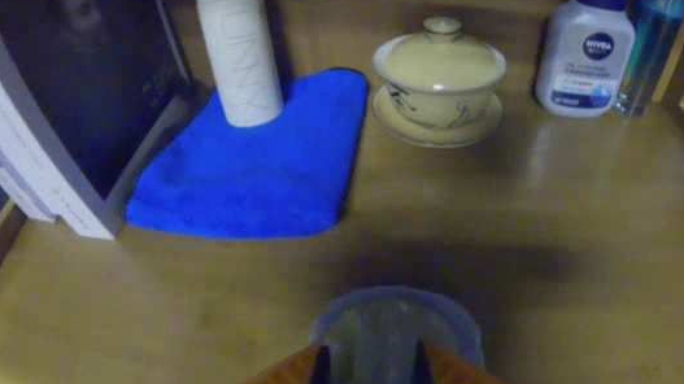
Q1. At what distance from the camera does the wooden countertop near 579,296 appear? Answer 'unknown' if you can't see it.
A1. Around 17.9 cm

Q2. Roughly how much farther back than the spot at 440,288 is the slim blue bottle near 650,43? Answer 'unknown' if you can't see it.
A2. Around 3.0 cm

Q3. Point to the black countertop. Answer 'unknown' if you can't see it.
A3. unknown

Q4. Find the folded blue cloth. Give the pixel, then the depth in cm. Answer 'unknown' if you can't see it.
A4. 255,166, 25.1 cm

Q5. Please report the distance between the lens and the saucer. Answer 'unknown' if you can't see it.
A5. Around 25.7 cm

